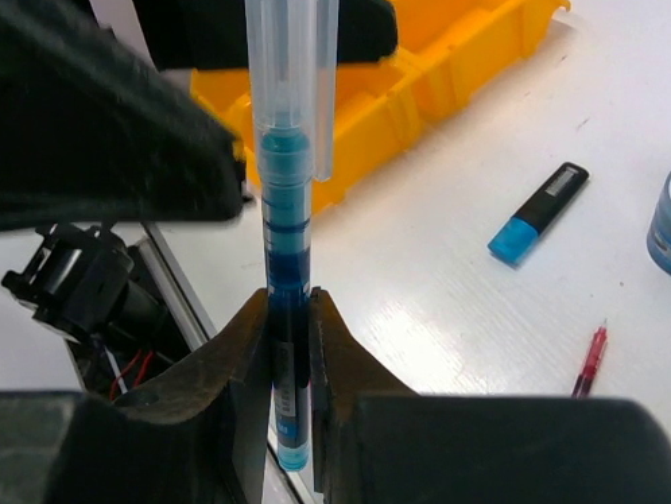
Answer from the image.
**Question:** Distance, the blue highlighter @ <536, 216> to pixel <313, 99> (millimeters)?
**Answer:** Looks like 386 millimeters.

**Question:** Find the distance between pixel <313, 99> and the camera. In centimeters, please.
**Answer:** About 8.7 centimeters from the camera.

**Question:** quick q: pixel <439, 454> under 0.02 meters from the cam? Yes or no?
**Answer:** no

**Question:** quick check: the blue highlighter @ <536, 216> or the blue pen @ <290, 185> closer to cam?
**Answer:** That would be the blue pen.

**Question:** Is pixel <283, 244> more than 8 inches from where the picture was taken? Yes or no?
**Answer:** no

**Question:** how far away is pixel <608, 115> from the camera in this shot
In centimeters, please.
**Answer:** 48.0 centimeters.

